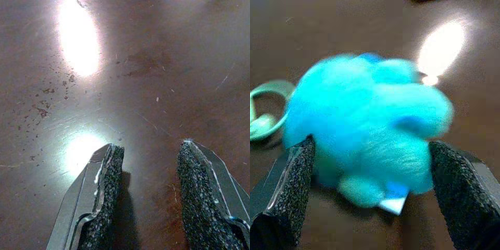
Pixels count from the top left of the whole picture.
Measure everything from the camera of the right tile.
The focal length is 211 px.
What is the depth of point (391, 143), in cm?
9.5
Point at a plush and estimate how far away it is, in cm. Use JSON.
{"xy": [368, 140], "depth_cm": 9.5}
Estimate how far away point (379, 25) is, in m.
0.189
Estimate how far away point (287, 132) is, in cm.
11.5
